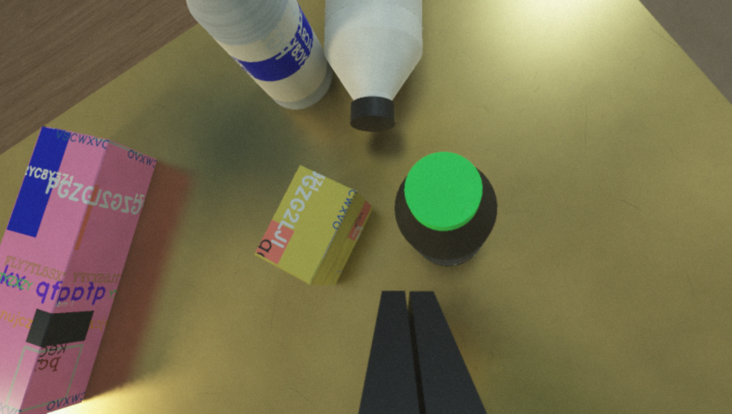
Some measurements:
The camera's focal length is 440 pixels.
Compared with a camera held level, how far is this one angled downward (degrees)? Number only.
75
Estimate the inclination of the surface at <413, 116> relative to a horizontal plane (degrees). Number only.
0
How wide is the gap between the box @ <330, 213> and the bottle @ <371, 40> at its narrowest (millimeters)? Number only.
41
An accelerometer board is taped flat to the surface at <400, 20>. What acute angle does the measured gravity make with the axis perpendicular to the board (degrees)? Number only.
41
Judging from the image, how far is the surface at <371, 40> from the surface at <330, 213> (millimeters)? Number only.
109
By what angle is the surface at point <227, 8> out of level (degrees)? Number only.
66
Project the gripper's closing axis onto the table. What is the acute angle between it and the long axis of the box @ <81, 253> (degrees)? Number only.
77
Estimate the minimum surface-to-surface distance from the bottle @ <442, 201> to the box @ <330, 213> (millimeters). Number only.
30
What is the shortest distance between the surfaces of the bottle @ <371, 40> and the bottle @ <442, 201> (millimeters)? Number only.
50
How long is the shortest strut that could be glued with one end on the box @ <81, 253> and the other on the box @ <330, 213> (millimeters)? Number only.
131
